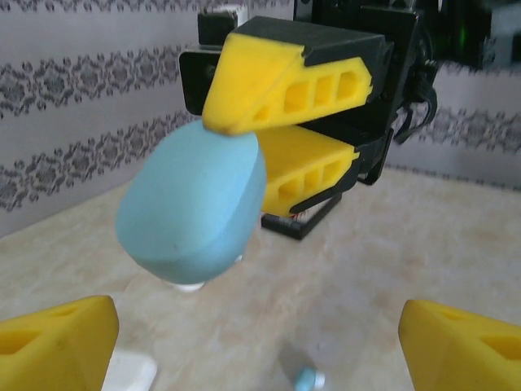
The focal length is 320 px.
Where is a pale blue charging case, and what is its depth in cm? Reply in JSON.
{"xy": [187, 216], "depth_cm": 9.0}
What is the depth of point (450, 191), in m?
0.542
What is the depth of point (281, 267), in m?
0.395
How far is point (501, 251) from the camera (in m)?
0.399
